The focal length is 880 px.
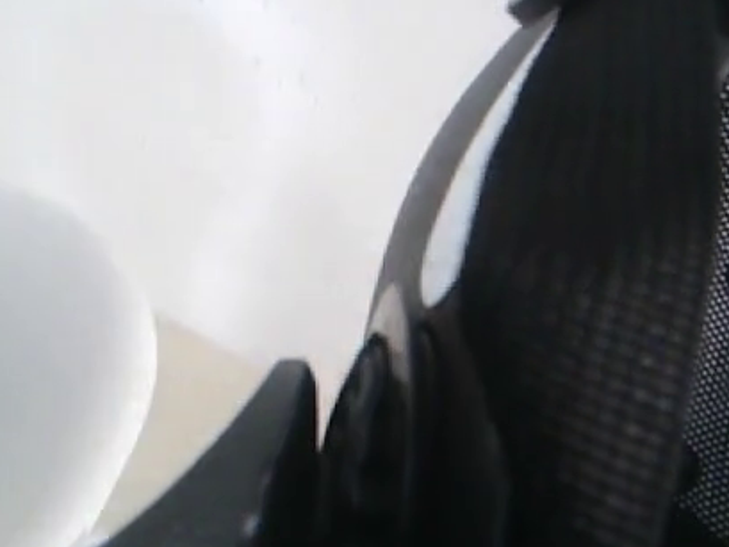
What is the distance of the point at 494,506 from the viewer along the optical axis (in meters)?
0.07

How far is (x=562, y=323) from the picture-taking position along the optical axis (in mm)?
72

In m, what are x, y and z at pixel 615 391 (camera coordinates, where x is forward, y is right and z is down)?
(0.069, 0.020, 0.009)

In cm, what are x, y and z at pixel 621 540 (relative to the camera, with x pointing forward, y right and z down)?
(7.5, 2.1, 2.2)

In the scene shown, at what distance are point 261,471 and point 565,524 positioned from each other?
1.24 inches

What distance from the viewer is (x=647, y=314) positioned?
68 millimetres

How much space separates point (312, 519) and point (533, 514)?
35 mm

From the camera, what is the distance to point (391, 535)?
0.281 feet

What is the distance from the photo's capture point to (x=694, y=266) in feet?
0.22

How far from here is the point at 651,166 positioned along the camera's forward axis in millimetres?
71

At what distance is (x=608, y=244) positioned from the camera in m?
0.07

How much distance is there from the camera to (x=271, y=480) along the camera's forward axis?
0.290ft

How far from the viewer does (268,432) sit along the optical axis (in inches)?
3.83

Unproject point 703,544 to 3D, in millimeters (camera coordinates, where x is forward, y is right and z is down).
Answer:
(78, 29, 23)
